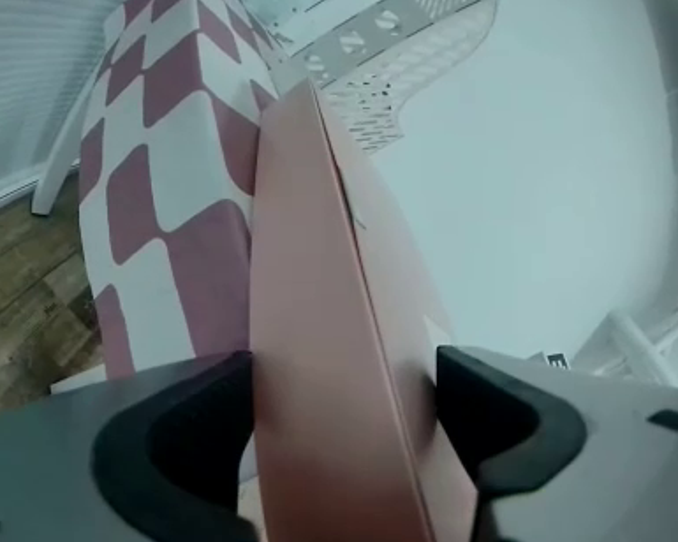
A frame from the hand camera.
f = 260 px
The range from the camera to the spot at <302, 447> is 7.6cm.
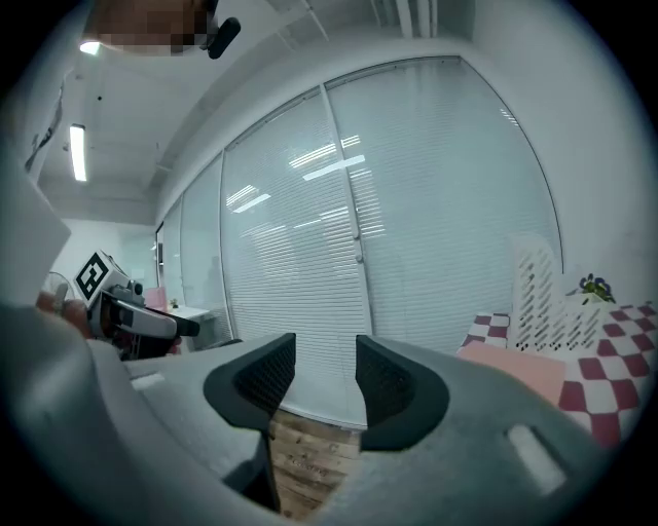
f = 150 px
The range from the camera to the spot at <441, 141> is 54.1cm.
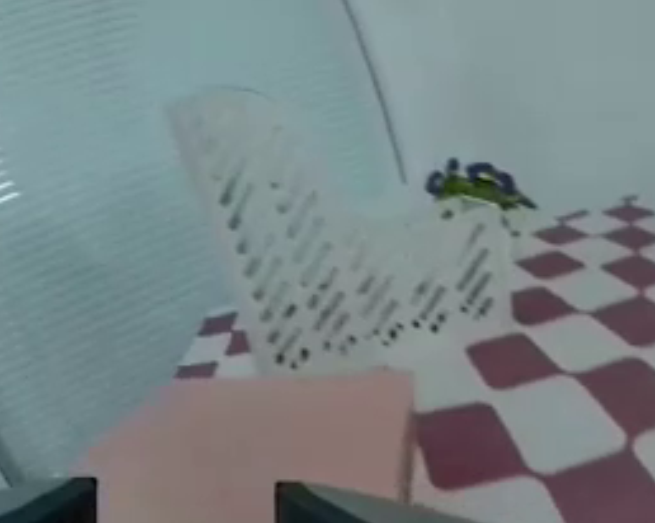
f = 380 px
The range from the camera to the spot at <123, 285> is 59.6cm.
